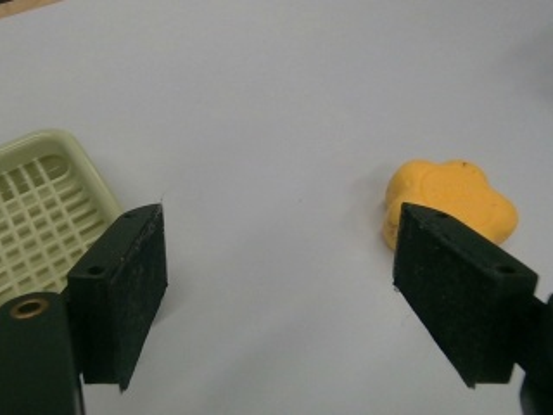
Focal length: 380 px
> which is nearer, the spot at column 130, row 95 or the spot at pixel column 450, row 201
the spot at pixel column 450, row 201
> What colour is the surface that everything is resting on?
The surface is a pale grey-white.
> Give the depth of the dish at pixel column 12, row 225 relative to the camera.
approximately 18.5 cm
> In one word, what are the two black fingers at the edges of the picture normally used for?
Gripping
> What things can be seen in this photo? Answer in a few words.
Slatted plastic tray, flower-shaped object, black gripper fingers, tabletop
> Give the 3D distance separating the spot at column 507, row 52 and the dish at pixel column 12, row 225.
approximately 39.9 cm
